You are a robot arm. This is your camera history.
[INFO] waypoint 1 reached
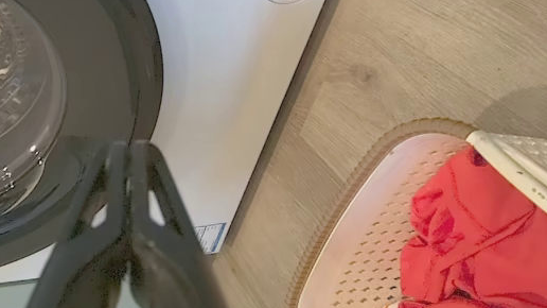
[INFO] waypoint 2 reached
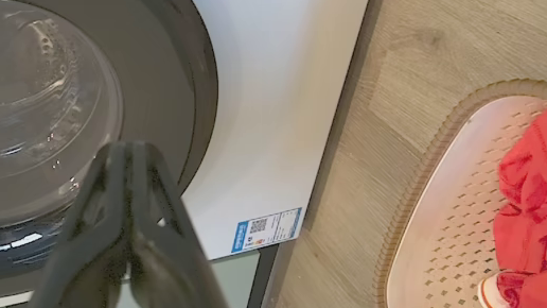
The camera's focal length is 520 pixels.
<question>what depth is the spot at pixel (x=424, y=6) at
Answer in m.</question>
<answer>0.620</answer>
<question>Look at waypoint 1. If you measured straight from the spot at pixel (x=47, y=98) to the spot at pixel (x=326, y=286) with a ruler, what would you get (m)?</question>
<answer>0.329</answer>
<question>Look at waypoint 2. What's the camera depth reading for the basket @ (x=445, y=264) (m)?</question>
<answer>0.538</answer>
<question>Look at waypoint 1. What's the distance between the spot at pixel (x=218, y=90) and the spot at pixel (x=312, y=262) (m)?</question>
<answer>0.237</answer>
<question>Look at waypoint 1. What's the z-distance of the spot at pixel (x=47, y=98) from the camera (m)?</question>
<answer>0.522</answer>
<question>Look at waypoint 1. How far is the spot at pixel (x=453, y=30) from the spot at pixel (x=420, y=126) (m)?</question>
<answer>0.195</answer>
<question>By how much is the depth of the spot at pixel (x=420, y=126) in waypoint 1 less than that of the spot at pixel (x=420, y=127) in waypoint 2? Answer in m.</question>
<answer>0.259</answer>
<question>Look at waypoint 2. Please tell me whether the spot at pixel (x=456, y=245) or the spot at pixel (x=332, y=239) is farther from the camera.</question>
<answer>spot at pixel (x=332, y=239)</answer>
